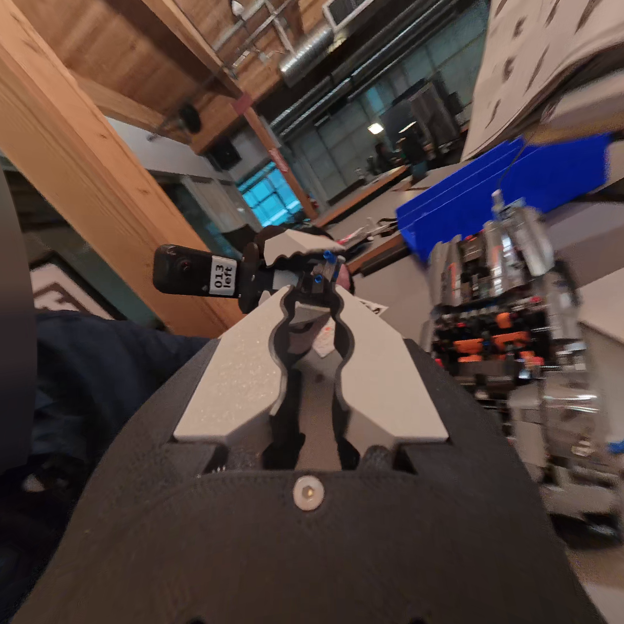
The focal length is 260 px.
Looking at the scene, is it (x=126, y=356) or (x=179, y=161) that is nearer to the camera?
(x=126, y=356)

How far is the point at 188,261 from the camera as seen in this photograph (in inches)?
9.68

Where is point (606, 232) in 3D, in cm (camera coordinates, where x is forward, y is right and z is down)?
(31.7, 35.6, -9.6)

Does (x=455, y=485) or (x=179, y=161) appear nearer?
(x=455, y=485)

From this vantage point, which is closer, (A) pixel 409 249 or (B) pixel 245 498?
(B) pixel 245 498

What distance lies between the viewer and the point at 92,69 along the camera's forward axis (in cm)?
288.1

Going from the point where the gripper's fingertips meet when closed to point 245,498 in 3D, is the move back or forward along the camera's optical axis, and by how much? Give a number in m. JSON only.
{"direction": "back", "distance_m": 0.104}

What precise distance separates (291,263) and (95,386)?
29.2cm

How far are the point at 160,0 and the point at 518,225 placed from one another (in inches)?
145.01

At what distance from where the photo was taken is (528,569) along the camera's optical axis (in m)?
0.04

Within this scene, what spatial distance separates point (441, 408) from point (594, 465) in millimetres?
146

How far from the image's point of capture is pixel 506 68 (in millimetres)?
279

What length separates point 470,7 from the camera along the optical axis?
15.849 feet

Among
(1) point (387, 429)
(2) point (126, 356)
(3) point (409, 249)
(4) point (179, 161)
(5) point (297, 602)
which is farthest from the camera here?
(4) point (179, 161)

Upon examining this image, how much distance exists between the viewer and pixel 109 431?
308 millimetres

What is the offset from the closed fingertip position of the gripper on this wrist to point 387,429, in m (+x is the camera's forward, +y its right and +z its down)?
(-0.088, 0.018, 0.044)

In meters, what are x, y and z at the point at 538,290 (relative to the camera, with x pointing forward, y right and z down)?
(0.231, 0.199, -0.019)

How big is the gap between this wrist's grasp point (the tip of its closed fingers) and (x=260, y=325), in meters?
0.06

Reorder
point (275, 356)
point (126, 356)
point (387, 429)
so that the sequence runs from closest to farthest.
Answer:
1. point (387, 429)
2. point (275, 356)
3. point (126, 356)

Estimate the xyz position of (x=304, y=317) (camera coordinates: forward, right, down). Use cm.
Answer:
(18.2, -0.5, 0.4)

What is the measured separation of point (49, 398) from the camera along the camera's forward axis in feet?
0.94

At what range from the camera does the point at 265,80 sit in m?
4.32

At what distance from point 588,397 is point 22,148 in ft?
3.28

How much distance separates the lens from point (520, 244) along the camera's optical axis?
25.0 cm

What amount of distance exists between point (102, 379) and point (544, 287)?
48.8 centimetres

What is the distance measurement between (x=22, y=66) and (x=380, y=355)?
0.91 metres

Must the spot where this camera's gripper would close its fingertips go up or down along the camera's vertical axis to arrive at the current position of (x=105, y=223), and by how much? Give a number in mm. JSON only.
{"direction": "up", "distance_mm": 201}
